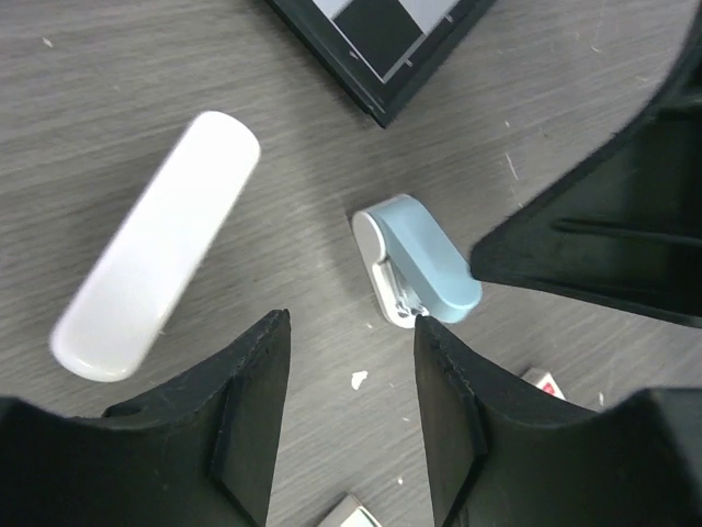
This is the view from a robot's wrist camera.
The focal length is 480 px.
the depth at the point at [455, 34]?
9.3 inches
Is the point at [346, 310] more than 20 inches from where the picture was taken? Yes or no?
No
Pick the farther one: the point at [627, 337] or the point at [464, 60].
The point at [627, 337]
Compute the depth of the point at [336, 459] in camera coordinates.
9.3 inches
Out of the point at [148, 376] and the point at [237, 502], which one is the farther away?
The point at [148, 376]
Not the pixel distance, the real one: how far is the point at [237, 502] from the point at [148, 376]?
5.3 inches
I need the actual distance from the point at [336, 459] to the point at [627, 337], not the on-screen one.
8.9 inches
